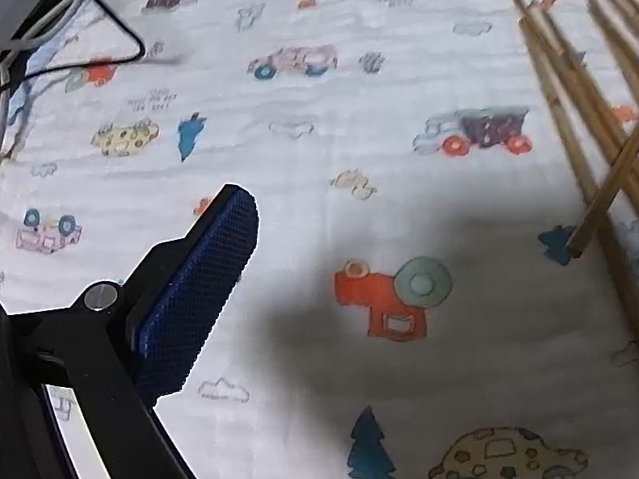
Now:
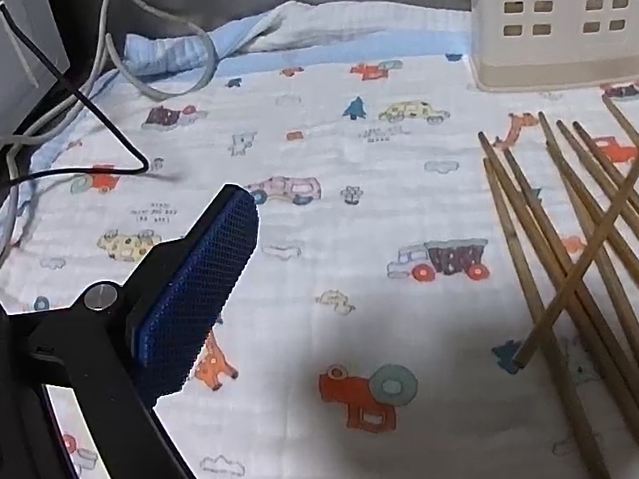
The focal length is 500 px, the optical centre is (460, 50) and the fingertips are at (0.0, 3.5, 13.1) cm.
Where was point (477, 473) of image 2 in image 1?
[524, 391]
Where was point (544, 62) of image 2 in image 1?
out of view
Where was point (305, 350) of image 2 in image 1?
[319, 243]
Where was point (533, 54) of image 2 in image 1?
out of view
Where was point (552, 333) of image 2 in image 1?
[607, 216]
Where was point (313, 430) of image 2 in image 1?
[328, 341]
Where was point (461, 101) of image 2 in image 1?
out of view
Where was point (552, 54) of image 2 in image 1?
out of view
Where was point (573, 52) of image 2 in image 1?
out of view
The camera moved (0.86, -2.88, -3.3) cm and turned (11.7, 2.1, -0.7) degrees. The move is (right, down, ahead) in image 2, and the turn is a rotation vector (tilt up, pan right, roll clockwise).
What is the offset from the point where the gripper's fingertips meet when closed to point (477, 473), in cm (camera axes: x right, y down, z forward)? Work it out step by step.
Same point in image 1: (524, 391)
Lens distortion: too large to triangulate
Depth ≈ 14.6 cm
Right of the camera ≈ 0.7 cm
Down from the camera ≈ 17.0 cm
Offset = (right, down, depth) - fingertips = (0.7, 17.0, 14.6) - (0.0, 3.5, 13.1) = (0.7, 13.5, 1.5) cm
Between the fingers? no
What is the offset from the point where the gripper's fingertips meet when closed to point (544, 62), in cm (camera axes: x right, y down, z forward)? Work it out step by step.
Same point in image 1: out of view, so can't triangulate
Depth ≈ 38.4 cm
Right of the camera = (x - centre x) × depth / focal length = (544 - 460) × 38.4 / 500 = 6.5 cm
Down from the camera = (y - centre y) × depth / focal length = (62 - 50) × 38.4 / 500 = 0.9 cm
Offset = (right, down, depth) - fingertips = (6.5, 0.9, 38.4) - (0.0, 3.5, 13.1) = (6.5, -2.6, 25.3) cm
Between the fingers? no
